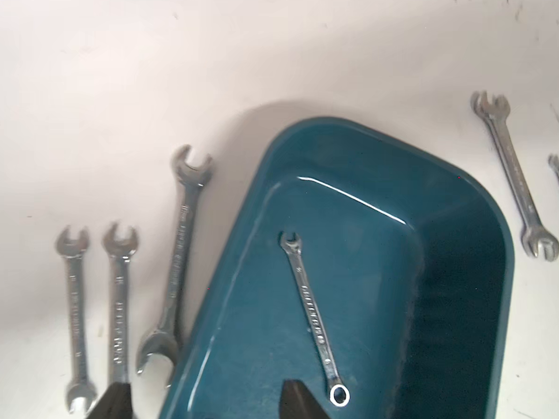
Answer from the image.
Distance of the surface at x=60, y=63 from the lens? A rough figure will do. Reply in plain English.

The surface at x=60, y=63 sits about 25 cm away.

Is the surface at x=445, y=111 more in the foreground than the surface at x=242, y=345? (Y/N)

N.

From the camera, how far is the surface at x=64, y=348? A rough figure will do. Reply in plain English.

Depth: 20 cm.

